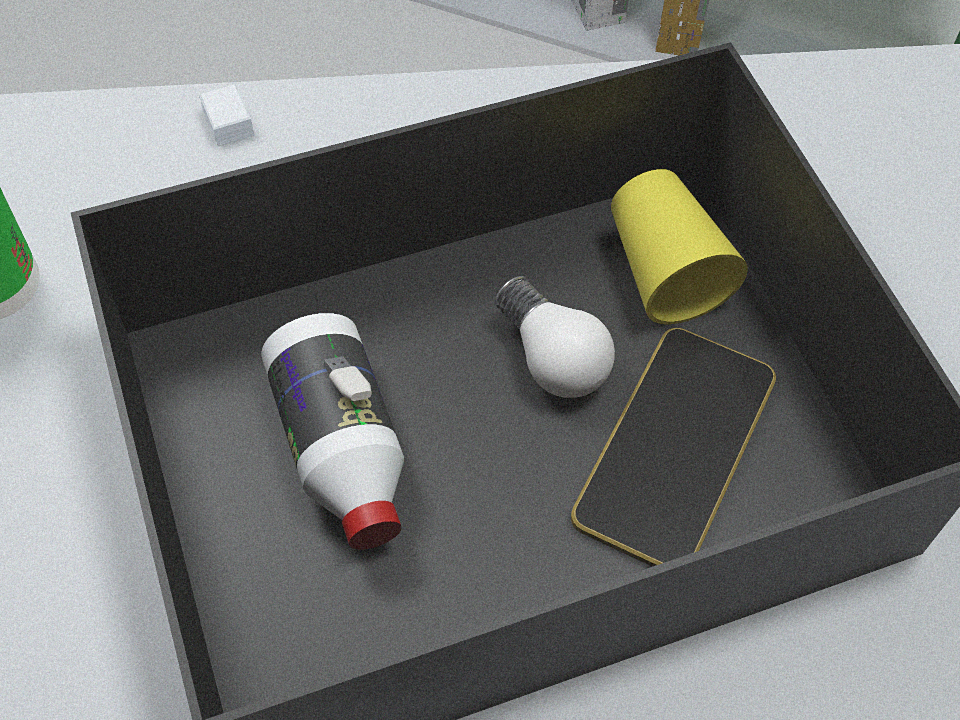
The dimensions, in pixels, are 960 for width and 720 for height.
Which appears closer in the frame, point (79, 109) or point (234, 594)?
point (234, 594)

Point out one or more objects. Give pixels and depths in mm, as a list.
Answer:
- block (226, 115): 860 mm
- phone (674, 449): 737 mm

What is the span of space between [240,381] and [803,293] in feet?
1.133

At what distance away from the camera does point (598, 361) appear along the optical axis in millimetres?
729

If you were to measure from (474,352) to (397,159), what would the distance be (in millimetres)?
129

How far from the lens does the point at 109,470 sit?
0.737 metres

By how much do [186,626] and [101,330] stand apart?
6.29 inches

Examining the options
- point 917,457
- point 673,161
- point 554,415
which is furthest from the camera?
point 673,161

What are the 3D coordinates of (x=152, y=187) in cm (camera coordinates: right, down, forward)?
(-22.2, -11.7, 85.0)

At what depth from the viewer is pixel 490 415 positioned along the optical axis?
757mm

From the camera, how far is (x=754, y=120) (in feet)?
2.472

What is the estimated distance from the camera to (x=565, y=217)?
83.8 centimetres

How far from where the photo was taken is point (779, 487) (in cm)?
73.4

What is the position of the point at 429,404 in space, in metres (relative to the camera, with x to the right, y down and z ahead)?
(-0.031, 0.027, 0.760)

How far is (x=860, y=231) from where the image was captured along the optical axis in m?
0.839

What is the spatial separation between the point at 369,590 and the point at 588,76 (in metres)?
0.420

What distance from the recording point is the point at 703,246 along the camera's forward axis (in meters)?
0.744

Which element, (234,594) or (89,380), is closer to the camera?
(234,594)
